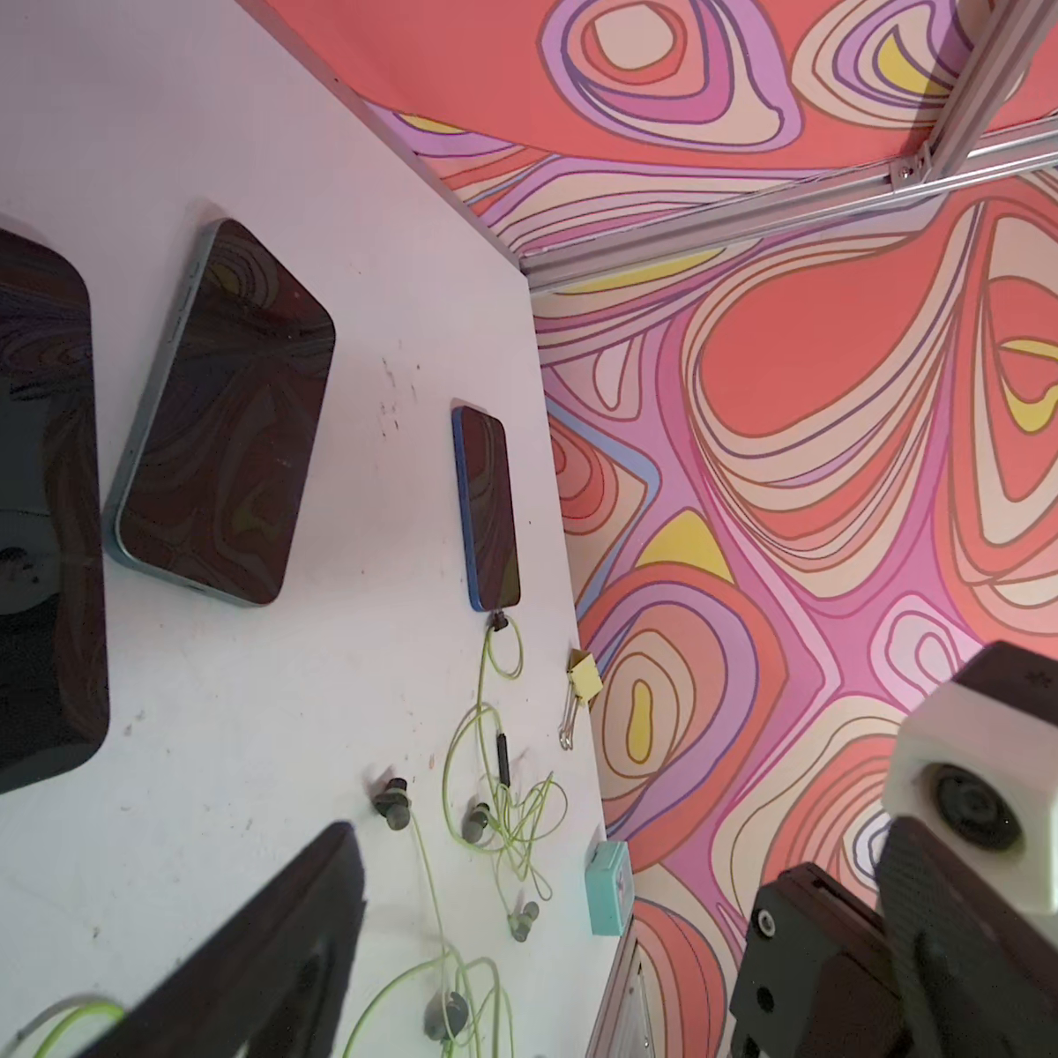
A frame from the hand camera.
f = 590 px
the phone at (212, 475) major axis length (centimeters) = 14.9
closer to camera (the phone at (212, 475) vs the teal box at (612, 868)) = phone
